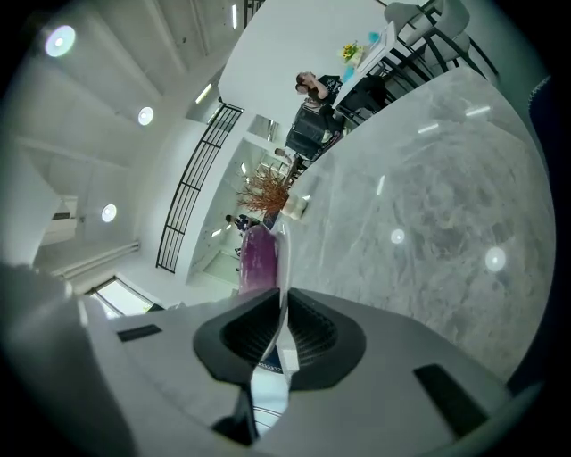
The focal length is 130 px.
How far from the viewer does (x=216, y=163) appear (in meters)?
4.030

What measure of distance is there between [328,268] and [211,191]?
15.762 feet

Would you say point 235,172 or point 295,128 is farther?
point 235,172

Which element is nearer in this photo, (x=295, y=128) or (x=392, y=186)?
(x=392, y=186)

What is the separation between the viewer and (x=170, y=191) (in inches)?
153.26

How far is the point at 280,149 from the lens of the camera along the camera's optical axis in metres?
3.636

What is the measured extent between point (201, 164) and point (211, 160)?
41.2cm

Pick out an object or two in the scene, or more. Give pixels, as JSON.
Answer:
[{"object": "eggplant", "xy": [260, 258]}]

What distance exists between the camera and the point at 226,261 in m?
7.403

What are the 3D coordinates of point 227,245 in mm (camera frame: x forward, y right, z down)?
(7370, -3190, 1077)

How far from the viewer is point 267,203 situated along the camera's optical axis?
1.714ft

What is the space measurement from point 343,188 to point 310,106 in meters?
3.458

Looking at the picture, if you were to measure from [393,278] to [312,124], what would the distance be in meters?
3.550

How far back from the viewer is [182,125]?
356.6cm

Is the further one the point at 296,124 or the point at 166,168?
the point at 166,168

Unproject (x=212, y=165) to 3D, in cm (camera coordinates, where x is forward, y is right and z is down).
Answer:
(401.5, -238.4, -205.1)

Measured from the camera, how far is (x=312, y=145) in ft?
11.314

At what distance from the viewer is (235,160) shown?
14.880ft
